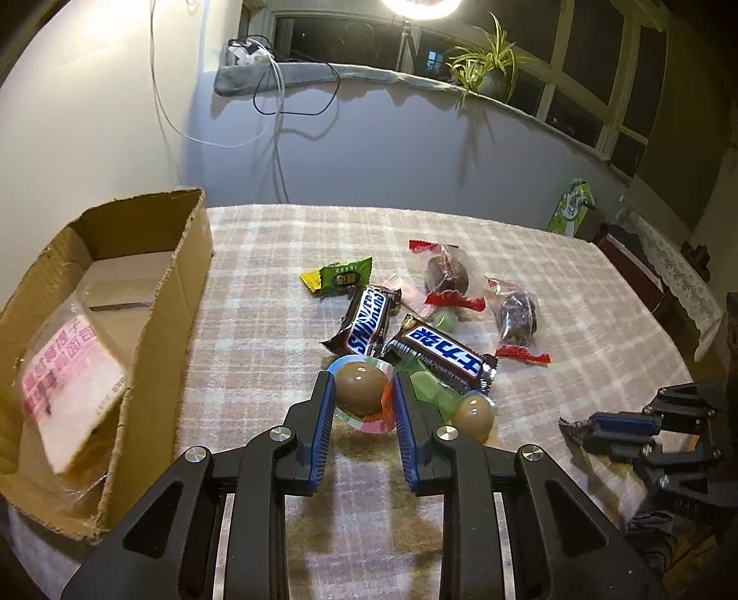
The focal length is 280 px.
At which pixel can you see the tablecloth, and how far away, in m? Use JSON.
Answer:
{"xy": [258, 258], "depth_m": 0.241}

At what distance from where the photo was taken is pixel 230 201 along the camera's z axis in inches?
26.46

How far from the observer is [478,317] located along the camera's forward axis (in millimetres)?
228

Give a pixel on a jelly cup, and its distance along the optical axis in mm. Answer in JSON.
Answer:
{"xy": [361, 387], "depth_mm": 119}

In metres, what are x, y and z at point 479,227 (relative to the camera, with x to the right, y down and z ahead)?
(0.158, -0.106, 0.350)

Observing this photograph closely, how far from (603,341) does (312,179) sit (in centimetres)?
69.6

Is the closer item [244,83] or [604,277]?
[604,277]

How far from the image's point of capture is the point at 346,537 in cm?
10.3

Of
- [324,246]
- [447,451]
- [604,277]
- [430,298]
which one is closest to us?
[447,451]

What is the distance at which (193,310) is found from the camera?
178 mm

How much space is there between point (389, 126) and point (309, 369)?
25.57 inches

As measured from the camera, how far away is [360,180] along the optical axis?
0.690 metres

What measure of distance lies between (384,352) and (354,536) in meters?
0.111

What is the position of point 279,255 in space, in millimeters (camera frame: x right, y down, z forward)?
(-76, -46, 247)

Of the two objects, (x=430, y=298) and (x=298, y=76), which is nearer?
(x=430, y=298)

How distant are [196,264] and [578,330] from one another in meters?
0.360

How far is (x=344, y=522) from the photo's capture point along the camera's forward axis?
10.9 centimetres

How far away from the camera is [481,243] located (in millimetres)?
320

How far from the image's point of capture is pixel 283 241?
0.263m
